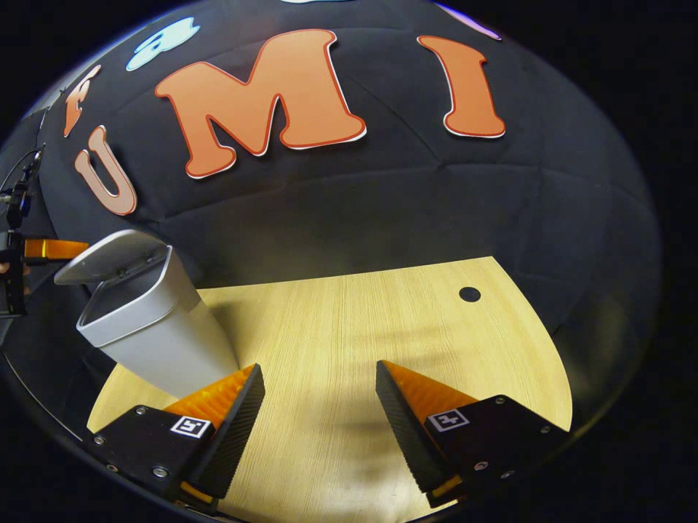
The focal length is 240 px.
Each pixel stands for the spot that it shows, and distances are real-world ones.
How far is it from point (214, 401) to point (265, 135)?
1.380 ft

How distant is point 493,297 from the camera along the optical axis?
1.497ft

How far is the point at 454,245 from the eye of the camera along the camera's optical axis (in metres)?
0.539

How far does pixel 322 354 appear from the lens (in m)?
0.414

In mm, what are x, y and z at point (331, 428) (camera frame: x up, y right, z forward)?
(-299, -14, 281)

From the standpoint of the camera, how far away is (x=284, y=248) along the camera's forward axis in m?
0.521

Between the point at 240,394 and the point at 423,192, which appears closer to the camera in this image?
the point at 240,394

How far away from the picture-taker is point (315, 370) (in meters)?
0.383

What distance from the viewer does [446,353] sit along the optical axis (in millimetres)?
371

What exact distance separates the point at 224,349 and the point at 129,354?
7.40 inches

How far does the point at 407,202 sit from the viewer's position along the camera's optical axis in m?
0.451

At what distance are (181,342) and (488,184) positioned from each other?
66.0 centimetres

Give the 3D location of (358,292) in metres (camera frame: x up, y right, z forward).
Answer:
(-0.082, 0.024, 0.546)

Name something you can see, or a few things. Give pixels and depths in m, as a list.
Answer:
- lid (110,256): 0.207 m
- bin (149,327): 0.220 m
- worktop (368,319): 0.475 m

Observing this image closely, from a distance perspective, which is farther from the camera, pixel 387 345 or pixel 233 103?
pixel 387 345

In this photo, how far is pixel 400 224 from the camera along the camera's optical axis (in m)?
0.491

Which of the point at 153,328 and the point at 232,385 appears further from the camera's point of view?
the point at 153,328

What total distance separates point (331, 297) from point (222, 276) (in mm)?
314
